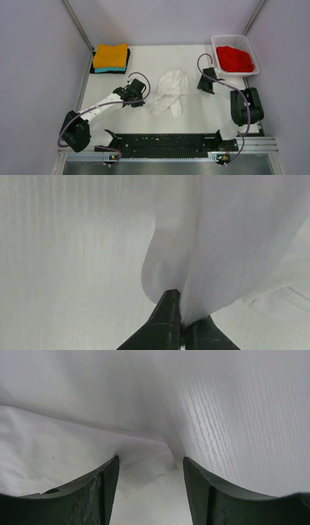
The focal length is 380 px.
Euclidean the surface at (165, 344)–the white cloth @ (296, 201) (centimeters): 8.1
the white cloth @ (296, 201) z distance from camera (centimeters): 14.0
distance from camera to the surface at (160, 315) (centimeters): 11.6
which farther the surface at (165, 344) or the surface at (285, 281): surface at (285, 281)
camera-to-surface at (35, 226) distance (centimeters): 19.5
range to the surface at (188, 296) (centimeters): 12.4
